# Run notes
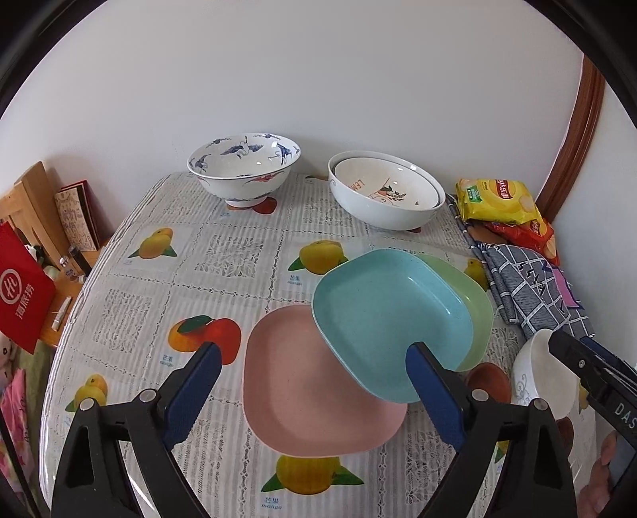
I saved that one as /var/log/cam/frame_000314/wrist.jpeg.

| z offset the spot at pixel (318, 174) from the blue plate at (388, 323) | 24 cm |
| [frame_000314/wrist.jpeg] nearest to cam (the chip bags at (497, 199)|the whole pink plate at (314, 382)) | the whole pink plate |
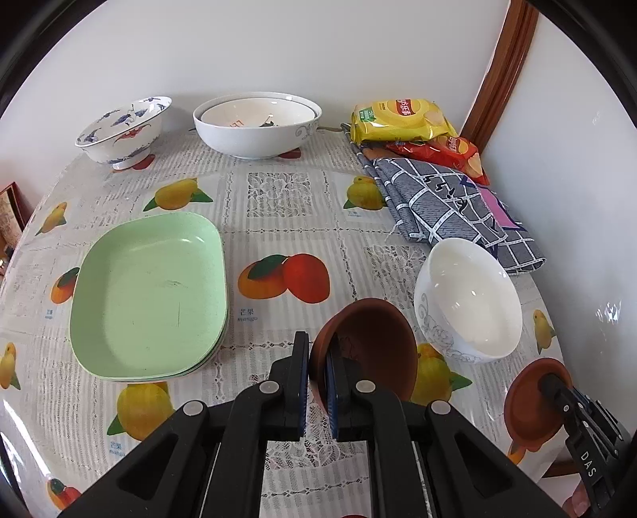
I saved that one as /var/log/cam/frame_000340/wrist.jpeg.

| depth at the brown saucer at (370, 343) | 14 cm |
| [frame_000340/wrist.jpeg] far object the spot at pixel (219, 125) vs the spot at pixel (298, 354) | the spot at pixel (219, 125) |
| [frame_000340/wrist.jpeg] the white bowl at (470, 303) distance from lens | 22 cm |
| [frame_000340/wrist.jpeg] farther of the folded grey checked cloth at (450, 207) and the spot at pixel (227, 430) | the folded grey checked cloth at (450, 207) |
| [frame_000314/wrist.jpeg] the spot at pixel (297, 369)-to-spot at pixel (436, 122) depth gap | 15 cm |
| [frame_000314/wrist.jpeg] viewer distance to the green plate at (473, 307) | 27 cm |
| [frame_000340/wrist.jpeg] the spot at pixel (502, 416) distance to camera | 17 cm |
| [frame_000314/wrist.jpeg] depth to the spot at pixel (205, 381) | 9 cm |
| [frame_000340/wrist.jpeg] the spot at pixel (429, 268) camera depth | 18 cm |
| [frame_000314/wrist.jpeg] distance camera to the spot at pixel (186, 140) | 40 cm |
